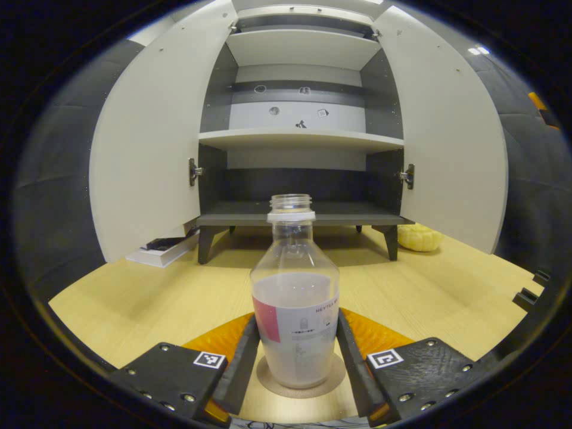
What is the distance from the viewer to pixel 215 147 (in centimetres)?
47.0

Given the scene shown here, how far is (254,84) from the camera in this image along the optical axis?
0.557 meters

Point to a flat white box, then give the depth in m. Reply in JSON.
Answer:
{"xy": [161, 250], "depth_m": 0.425}

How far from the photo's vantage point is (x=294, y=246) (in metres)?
0.115

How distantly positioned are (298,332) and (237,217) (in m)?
0.339

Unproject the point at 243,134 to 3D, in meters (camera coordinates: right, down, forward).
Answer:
(-0.085, -0.182, 0.346)

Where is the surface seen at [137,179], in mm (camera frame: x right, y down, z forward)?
(-207, -56, 202)

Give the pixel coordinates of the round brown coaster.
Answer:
(302, 391)

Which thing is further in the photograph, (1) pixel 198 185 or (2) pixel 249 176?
(2) pixel 249 176

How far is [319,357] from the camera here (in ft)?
0.329

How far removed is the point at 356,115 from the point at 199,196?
2.105ft

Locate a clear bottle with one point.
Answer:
(295,310)

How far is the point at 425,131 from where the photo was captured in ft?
0.916

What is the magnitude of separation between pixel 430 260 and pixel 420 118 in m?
0.428

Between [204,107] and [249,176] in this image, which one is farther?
[249,176]

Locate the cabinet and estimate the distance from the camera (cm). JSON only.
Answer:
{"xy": [301, 138], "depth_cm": 38.9}

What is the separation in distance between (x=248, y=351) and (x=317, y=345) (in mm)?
46

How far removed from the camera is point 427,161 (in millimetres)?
291

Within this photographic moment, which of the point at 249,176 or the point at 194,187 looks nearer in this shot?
the point at 194,187

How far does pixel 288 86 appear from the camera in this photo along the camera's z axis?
1.854 feet

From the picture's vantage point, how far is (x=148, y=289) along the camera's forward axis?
302mm
